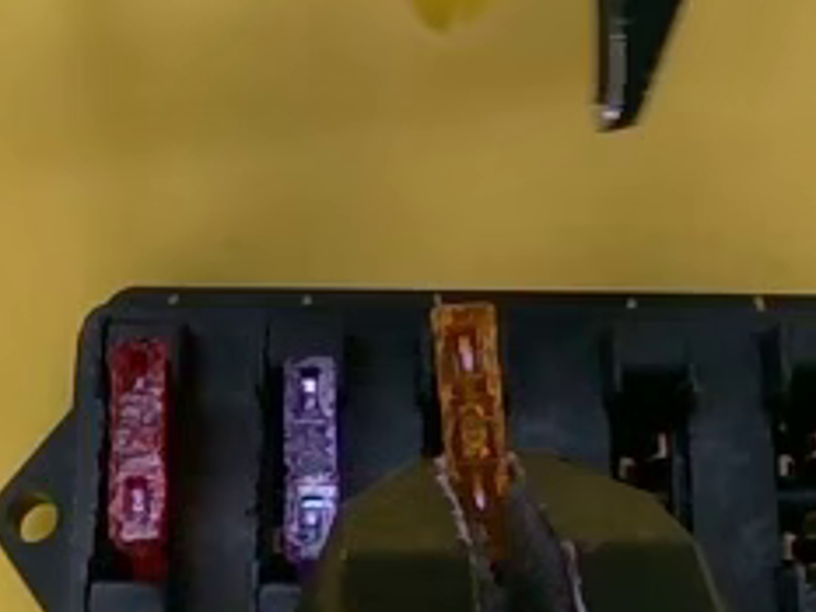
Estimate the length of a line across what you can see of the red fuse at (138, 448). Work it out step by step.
Physical size ≈ 2.1 cm
Edges: (135, 578), (141, 340)
Size in pixels = √((141 − 135)² + (578 − 340)²) = 238 px
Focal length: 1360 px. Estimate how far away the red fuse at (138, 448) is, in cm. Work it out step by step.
Depth = focal length × physical size ÷ size in pixels = 1360 × 2.1 ÷ 238 = 12.0 cm
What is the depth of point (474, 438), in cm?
10.3
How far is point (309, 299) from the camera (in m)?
0.130
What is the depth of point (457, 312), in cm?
11.5
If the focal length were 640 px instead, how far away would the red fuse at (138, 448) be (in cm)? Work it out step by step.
Depth = focal length × physical size ÷ size in pixels = 640 × 2.1 ÷ 238 = 5.6 cm
